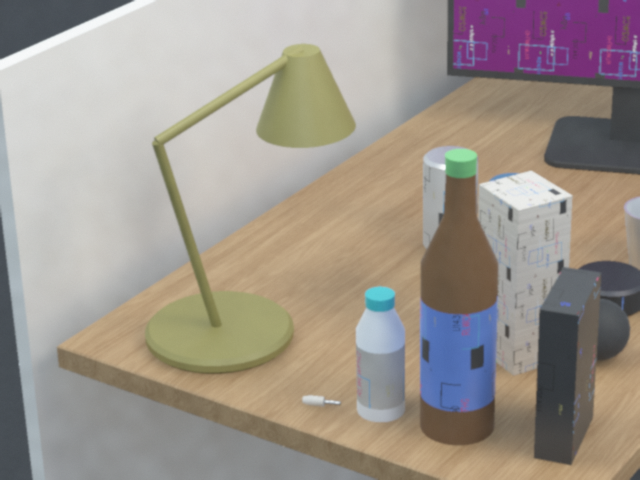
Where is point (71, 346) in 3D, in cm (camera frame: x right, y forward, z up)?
(-27.8, 190.5, -11.9)

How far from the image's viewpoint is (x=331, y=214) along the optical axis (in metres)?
2.196

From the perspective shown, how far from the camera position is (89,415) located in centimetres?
204.4

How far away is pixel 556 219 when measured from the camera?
5.799 feet

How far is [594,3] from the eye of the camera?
227.6cm

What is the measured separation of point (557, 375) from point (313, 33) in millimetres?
789

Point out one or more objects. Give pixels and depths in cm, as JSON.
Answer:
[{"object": "plug", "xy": [318, 401], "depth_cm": 177.5}, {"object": "bottle", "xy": [458, 316], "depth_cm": 164.2}]

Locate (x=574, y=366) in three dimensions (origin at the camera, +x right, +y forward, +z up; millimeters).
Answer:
(242, 1621, -120)

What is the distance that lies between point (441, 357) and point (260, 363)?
0.852ft

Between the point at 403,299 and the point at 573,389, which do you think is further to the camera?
the point at 403,299

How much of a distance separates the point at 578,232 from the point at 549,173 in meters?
0.181

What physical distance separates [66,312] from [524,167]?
2.277ft

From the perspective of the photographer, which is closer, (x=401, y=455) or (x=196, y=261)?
(x=401, y=455)

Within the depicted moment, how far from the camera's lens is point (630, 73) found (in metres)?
2.306

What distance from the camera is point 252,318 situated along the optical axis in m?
1.916

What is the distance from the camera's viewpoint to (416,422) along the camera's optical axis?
174.8 cm

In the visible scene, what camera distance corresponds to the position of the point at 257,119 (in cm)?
220.2

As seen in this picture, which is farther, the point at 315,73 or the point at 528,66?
the point at 528,66
